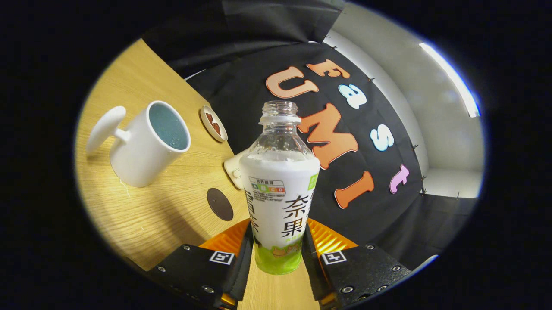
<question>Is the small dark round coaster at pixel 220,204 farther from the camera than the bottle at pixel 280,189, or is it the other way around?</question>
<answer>the small dark round coaster</answer>
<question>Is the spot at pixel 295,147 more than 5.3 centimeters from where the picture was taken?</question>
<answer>yep</answer>
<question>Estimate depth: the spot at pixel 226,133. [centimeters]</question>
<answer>73.6 centimeters</answer>
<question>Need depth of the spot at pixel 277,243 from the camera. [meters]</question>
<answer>0.097 meters</answer>
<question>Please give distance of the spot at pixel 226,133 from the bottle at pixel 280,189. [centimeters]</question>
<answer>74.3 centimeters</answer>
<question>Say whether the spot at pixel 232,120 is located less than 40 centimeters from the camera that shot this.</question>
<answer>nope</answer>
